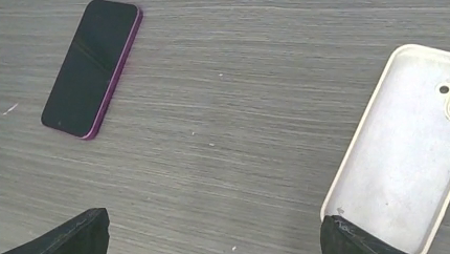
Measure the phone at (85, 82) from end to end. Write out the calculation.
Real size ~ 14.2 cm
Edges: (66, 132), (117, 4)
Size in the image = sqrt((117 - 66)**2 + (132 - 4)**2) = 138 px
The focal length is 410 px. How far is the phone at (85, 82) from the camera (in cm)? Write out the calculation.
Depth = focal length * real size / size in the image = 410 * 14.2 / 138 = 42.2 cm
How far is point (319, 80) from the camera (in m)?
0.331
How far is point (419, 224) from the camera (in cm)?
28.2
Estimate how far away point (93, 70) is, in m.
0.415
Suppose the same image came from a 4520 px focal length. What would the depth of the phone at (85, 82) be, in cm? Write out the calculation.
Depth = focal length * real size / size in the image = 4520 * 14.2 / 138 = 465.1 cm
